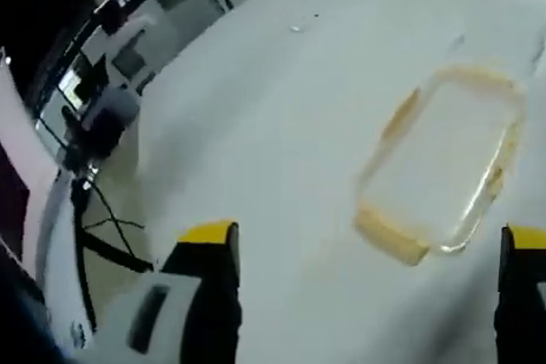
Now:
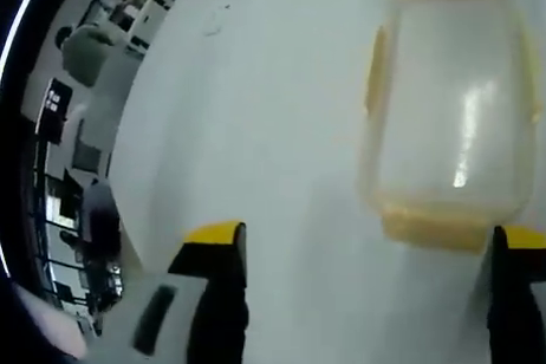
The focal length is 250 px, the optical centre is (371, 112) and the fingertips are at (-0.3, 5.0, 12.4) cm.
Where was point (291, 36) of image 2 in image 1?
[354, 64]
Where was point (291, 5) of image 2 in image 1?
[366, 41]
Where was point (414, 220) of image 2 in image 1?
[377, 221]
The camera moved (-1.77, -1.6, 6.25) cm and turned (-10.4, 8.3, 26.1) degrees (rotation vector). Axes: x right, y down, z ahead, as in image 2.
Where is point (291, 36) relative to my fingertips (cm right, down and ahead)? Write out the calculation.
In image 1: (354, 64)
Lens distortion: small
With the camera's turn undone = (354, 64) rotated by (10.4, -8.3, -26.1) degrees = (285, 36)
Disparity in x = 285 − 291 = -6 px, too small to triangulate
Depth by eye ≈ 24.8 cm
Right of the camera ≈ -8.6 cm
Down from the camera ≈ -8.1 cm
From the fingertips = (right, down, depth) − fingertips = (-8.6, -8.1, 24.8) − (-0.3, 5.0, 12.4) = (-8.3, -13.1, 12.4) cm
Between the fingers? no
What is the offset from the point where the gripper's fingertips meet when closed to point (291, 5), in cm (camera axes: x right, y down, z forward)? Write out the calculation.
In image 1: (366, 41)
Lens distortion: too large to triangulate
Depth by eye ≈ 27.1 cm
Right of the camera ≈ -9.7 cm
Down from the camera ≈ -12.9 cm
From the fingertips = (right, down, depth) − fingertips = (-9.7, -12.9, 27.1) − (-0.3, 5.0, 12.4) = (-9.4, -17.9, 14.7) cm
Between the fingers? no
